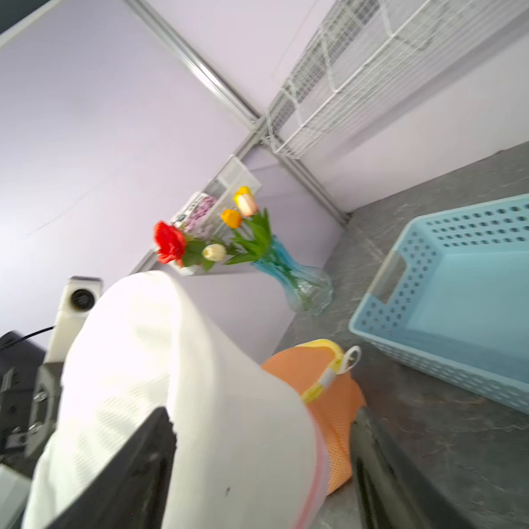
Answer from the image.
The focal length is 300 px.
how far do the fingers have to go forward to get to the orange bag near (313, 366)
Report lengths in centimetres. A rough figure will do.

approximately 26 centimetres

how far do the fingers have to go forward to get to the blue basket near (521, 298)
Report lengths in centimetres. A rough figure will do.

approximately 23 centimetres

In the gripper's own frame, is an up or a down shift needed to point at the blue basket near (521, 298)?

down

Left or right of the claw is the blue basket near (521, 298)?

right

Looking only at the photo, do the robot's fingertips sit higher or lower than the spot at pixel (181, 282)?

lower

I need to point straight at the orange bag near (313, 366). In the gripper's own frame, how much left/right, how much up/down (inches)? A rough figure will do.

3 inches right and 9 inches down

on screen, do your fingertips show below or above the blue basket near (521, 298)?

below

